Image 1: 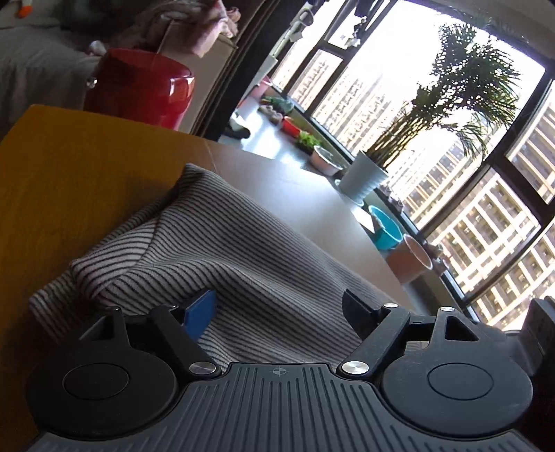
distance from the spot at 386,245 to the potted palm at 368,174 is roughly 0.57 m
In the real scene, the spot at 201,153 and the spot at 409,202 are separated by 2.12 m, point to point.
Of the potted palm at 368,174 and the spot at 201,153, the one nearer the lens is the spot at 201,153.
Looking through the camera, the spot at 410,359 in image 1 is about 0.06 m away.
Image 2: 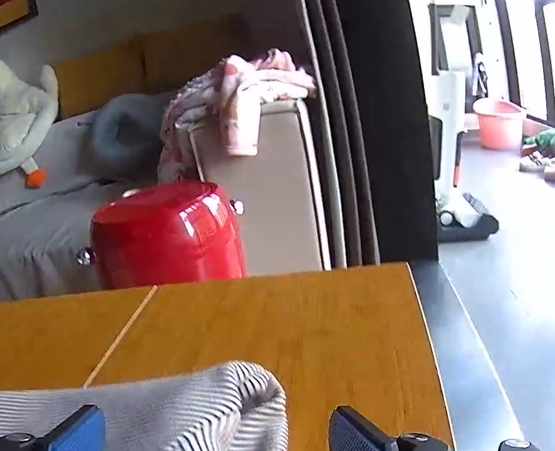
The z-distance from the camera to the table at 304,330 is 0.38 m.
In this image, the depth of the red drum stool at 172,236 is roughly 0.72 m.
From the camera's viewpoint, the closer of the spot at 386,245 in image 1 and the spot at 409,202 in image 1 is the spot at 386,245 in image 1.
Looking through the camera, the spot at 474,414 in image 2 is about 0.92 m away.
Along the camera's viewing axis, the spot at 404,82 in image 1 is 2.06 m out.
